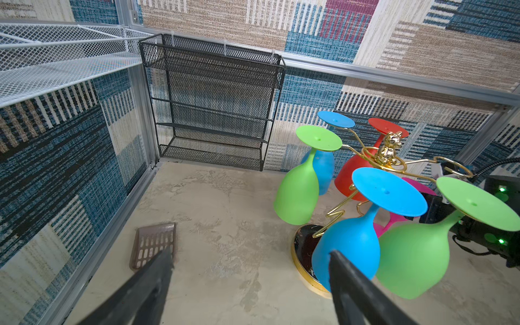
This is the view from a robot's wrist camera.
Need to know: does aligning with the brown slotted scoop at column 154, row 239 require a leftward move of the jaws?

yep

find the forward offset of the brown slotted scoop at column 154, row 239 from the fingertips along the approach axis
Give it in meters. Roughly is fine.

0.25 meters

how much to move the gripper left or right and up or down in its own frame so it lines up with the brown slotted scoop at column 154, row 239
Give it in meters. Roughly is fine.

0.22 meters to the left, 0.27 meters down

